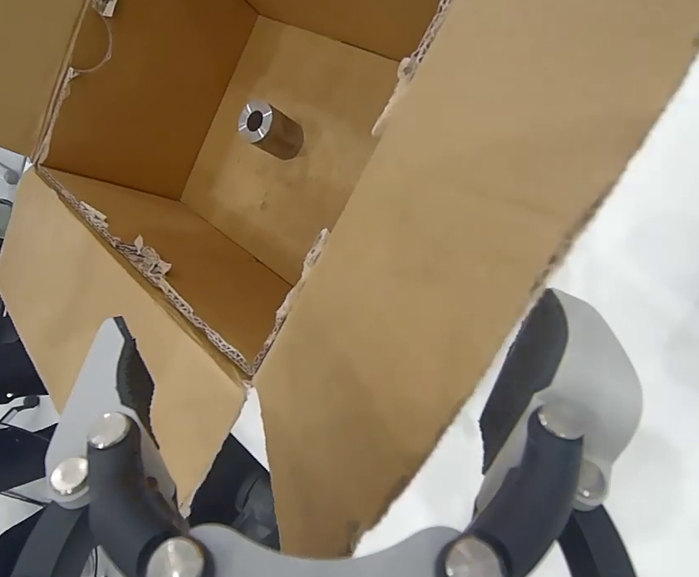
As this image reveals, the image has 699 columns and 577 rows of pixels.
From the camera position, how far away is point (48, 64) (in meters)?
0.299

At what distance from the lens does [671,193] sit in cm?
25.5

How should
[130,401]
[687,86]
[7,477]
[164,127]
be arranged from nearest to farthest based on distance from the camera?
[130,401]
[687,86]
[164,127]
[7,477]

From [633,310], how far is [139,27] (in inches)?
17.73

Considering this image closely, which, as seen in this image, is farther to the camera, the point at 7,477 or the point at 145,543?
the point at 7,477

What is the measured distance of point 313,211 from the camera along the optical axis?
1.212 feet

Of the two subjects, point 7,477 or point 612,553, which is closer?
point 612,553

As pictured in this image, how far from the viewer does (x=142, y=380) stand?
10.4cm

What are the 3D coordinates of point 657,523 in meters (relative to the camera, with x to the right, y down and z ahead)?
(0.201, 0.155, 0.254)

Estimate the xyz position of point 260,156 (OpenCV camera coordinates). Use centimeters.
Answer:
(-9.3, -12.8, 40.4)

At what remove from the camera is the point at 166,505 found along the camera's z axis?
0.074m

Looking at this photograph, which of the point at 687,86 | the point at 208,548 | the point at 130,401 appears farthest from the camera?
the point at 687,86

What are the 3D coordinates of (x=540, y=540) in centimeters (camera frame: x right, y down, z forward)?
(2.9, 4.0, 6.1)

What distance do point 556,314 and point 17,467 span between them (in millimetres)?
1053

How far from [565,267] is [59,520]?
0.995ft

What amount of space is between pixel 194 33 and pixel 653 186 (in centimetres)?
40.9

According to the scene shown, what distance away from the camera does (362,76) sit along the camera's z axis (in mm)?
351

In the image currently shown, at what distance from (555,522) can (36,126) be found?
0.419m

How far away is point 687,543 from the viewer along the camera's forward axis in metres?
0.245

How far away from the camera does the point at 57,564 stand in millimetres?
70

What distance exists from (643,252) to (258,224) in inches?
12.75

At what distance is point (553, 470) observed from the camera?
0.067 metres

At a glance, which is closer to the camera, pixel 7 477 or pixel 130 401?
pixel 130 401
